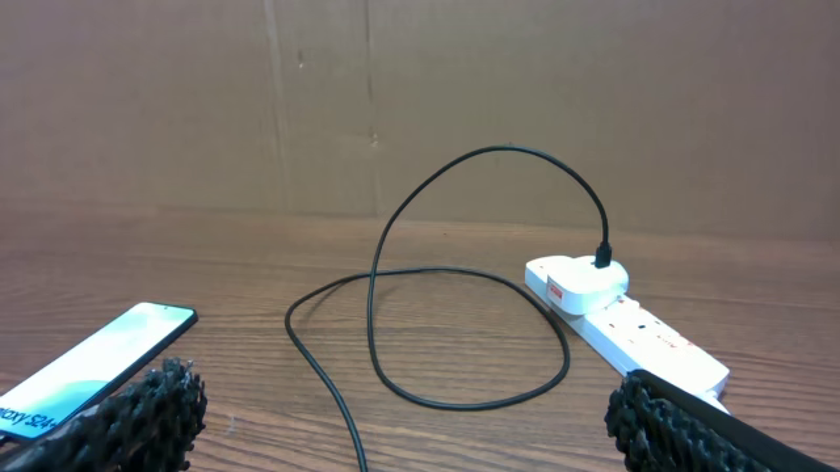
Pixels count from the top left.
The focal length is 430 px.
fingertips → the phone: 38.7 centimeters
